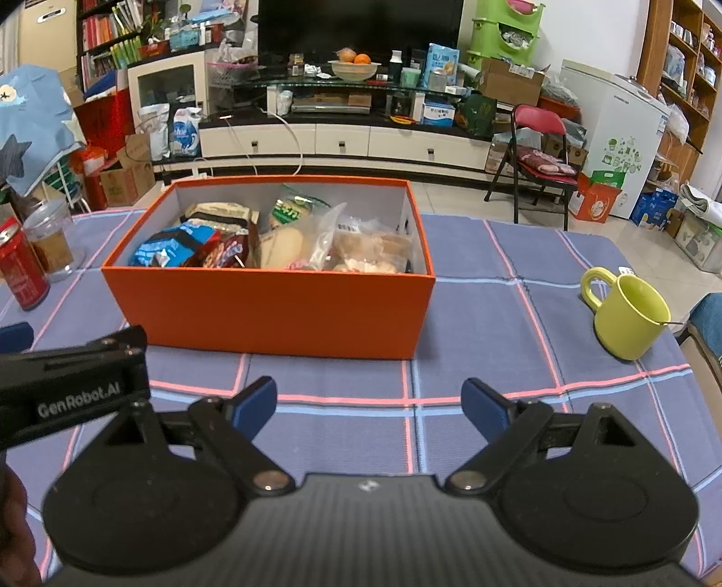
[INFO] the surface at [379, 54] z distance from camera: 1.32 metres
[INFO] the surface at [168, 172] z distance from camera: 1.36 metres
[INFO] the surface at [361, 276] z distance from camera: 0.24 metres
